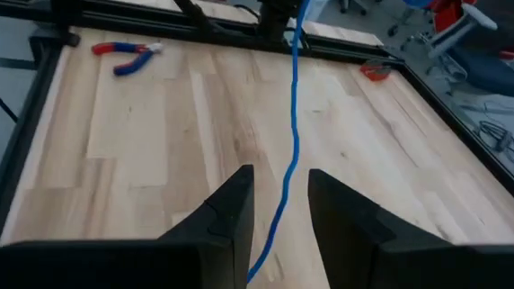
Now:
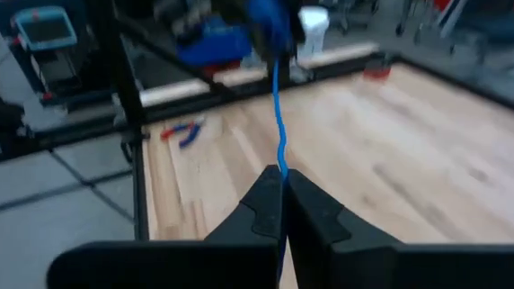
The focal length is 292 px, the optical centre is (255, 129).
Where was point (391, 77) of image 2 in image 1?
[386, 84]
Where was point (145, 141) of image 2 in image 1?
[68, 47]
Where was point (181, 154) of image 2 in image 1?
[112, 82]
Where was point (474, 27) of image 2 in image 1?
[461, 59]
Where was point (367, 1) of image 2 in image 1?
out of view
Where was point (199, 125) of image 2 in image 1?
[151, 54]
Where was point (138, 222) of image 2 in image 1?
[9, 165]
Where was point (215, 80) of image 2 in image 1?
[193, 2]
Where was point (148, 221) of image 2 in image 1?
[25, 168]
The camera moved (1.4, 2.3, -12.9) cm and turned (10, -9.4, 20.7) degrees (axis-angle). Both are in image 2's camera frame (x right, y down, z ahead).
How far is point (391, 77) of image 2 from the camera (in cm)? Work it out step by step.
Same point in image 1: (386, 84)
Lens distortion: small
Without the rotation = (386, 84) rotated by (-10, 9.4, -20.7) degrees = (426, 78)
Shift in x = 426 - 391 = 35 px
Pixels from centre = 426 - 255 = 171 px
Depth = (focal length × move right - pixels from centre × move ahead) / shift = (292 × 1.4 - 171 × (-12.9)) / 35 = (408.8 - (-2205.9)) / 35 = 2614.7 / 35 = 74.7 cm
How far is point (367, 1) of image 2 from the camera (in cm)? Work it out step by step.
Same point in image 1: out of view, so can't triangulate
Depth ≈ 397.0 cm
